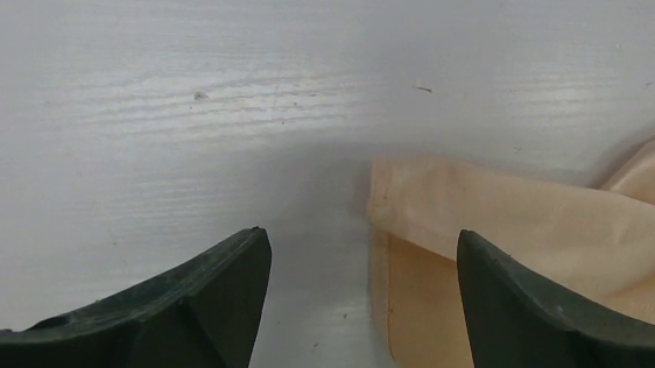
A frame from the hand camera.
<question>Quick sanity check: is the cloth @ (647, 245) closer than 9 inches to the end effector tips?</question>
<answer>Yes.</answer>
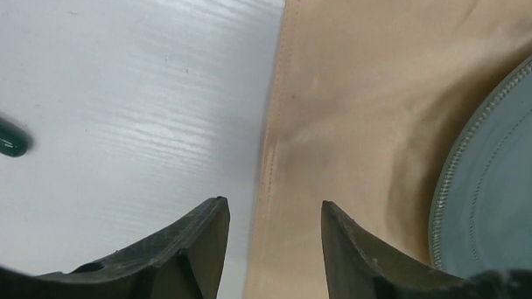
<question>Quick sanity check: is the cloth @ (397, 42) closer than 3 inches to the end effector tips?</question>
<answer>No.</answer>
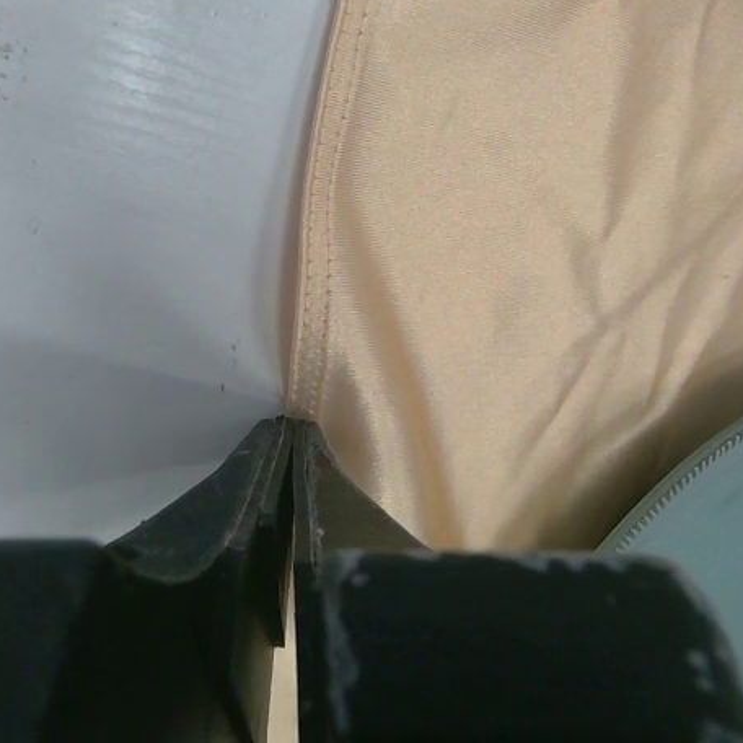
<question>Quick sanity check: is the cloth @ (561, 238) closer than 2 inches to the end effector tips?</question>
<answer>No.</answer>
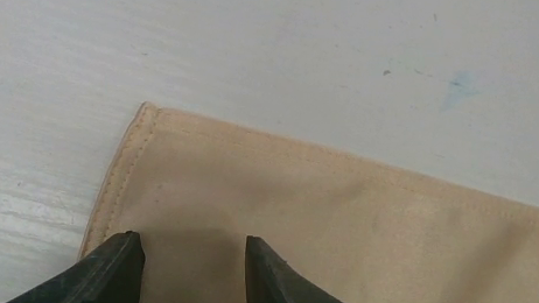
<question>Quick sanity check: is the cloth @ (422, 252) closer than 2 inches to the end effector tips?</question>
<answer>No.</answer>
